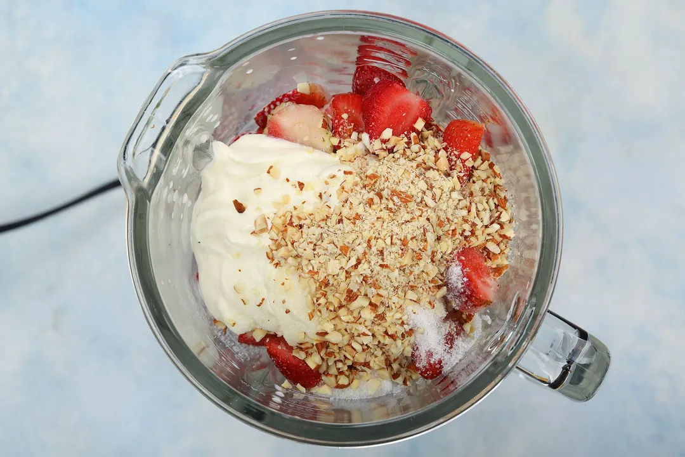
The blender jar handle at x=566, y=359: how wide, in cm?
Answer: 2.4 cm
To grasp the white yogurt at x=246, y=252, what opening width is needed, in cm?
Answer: 7.1 cm
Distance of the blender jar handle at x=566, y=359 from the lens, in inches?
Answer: 10.1 in
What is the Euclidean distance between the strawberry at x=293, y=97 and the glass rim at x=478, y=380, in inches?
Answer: 5.1 in
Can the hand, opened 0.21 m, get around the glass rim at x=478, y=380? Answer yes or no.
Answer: Yes
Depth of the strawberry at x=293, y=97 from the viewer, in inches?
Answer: 10.9 in
